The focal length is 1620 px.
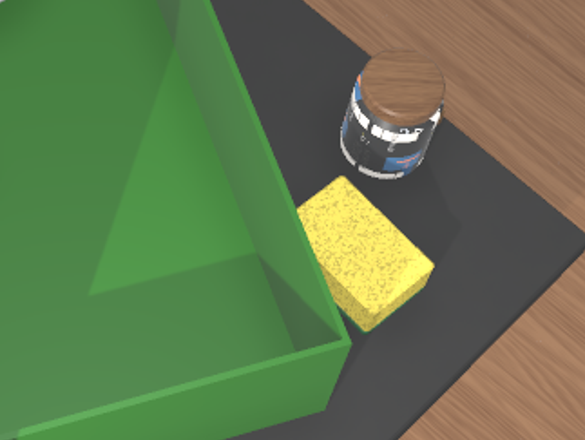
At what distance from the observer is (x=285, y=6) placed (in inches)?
55.51

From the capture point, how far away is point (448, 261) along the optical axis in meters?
1.31

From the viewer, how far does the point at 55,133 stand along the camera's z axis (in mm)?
1311

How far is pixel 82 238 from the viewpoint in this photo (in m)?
1.27

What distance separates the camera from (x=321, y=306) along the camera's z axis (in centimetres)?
115.4

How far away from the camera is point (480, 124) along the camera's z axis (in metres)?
2.16

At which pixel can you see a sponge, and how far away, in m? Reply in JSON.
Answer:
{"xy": [363, 256], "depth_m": 1.252}

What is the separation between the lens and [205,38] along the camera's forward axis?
4.171 feet
